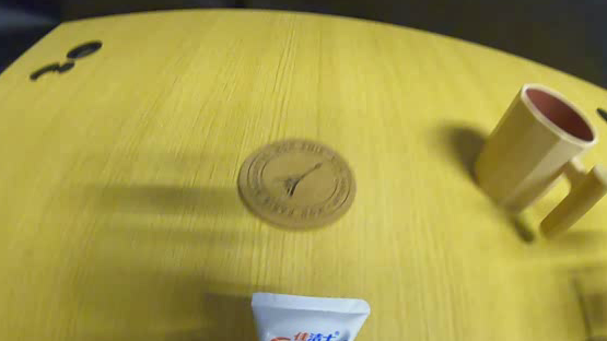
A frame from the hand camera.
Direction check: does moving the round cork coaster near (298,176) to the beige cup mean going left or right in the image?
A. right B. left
A
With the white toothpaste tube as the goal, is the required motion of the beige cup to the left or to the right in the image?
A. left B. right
A
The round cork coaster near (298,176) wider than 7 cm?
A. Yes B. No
A
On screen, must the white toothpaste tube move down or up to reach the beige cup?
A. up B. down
A
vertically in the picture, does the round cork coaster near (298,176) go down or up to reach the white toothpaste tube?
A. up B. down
B
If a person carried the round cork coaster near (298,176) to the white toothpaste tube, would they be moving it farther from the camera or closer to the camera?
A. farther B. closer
B
